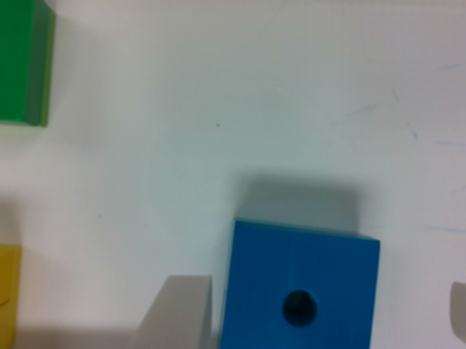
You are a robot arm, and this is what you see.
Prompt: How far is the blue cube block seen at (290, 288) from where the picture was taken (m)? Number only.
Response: 0.204

